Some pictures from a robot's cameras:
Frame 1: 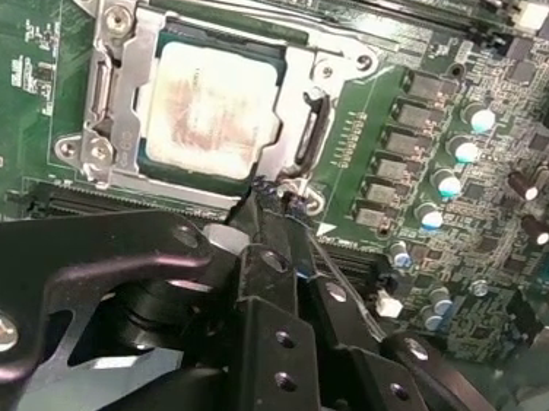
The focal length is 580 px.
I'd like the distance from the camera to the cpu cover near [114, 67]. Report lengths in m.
0.191 m
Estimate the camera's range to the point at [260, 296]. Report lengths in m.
0.105 m
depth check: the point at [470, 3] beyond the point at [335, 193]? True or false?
false
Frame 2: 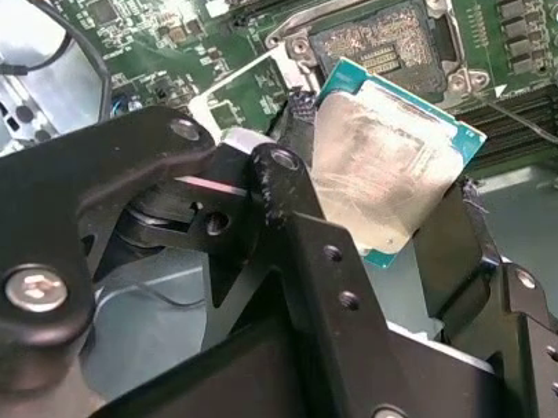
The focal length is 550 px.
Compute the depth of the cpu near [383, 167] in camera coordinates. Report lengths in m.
0.144 m
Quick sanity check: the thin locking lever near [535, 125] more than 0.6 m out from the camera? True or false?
false
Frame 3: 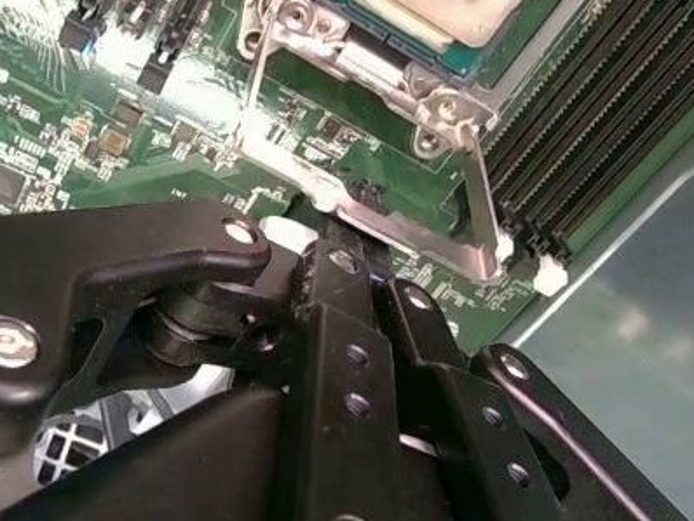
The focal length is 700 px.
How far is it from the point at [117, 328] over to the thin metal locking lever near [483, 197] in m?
0.122 m
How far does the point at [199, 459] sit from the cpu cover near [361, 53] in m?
0.130 m
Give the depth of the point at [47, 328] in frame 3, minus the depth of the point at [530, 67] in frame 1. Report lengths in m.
-0.134 m
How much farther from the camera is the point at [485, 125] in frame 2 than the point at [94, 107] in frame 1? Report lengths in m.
0.094 m
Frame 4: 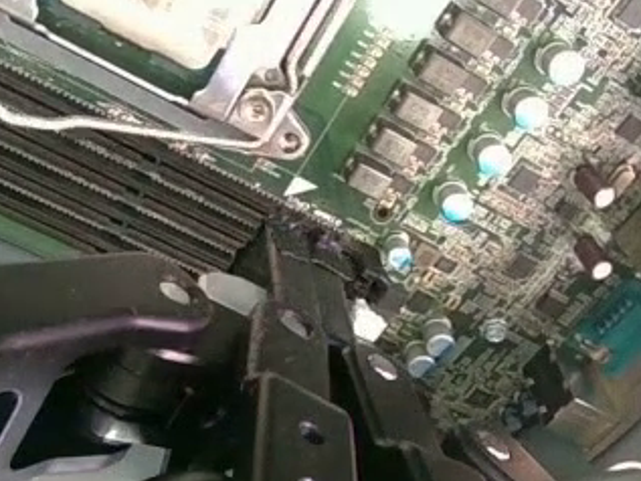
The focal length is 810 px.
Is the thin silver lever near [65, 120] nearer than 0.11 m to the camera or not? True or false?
false
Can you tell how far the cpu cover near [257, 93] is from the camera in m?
0.193 m
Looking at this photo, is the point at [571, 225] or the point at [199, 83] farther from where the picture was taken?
the point at [571, 225]
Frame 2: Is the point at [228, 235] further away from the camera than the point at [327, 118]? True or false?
false
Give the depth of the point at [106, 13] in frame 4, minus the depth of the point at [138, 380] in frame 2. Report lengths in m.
-0.130 m
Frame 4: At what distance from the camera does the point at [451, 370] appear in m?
0.246 m
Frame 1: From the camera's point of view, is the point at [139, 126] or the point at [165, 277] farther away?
the point at [139, 126]
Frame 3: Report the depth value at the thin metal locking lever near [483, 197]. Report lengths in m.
0.193 m
